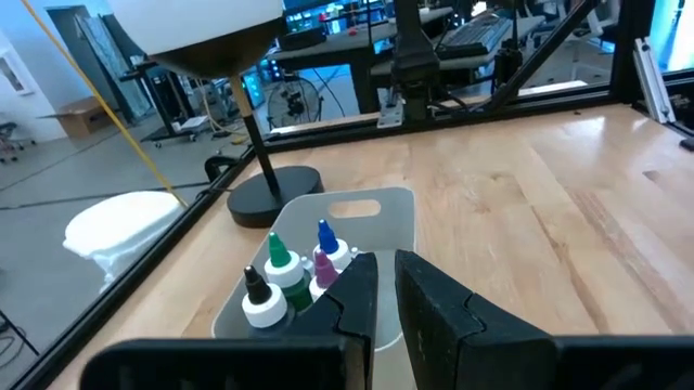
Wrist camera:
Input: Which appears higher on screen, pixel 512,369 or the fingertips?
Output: the fingertips
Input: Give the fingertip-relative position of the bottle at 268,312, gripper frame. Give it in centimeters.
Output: left: 6.3 centimetres / down: 9.2 centimetres / forward: 9.2 centimetres
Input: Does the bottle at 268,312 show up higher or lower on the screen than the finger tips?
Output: lower
